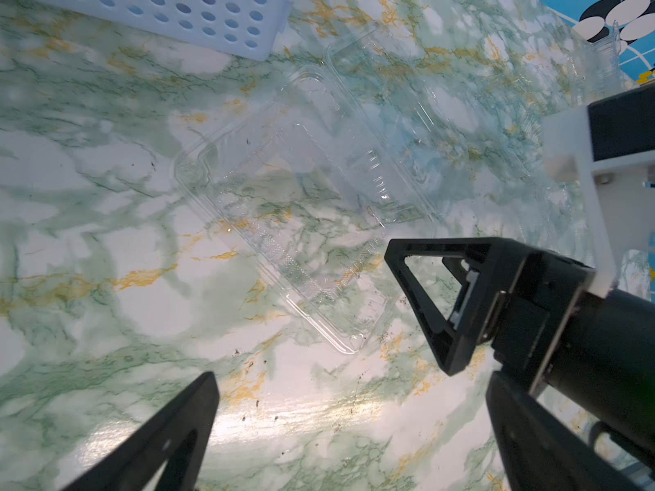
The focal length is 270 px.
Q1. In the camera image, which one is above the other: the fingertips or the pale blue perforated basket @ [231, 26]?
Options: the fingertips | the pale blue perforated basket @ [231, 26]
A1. the pale blue perforated basket @ [231, 26]

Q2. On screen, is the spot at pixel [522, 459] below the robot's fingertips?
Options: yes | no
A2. yes

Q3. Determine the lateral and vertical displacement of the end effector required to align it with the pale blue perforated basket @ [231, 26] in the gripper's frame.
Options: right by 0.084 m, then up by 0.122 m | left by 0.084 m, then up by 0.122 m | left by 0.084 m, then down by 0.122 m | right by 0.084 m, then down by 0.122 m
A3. left by 0.084 m, then up by 0.122 m

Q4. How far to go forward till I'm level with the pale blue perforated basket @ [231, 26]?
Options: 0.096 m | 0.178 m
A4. 0.178 m

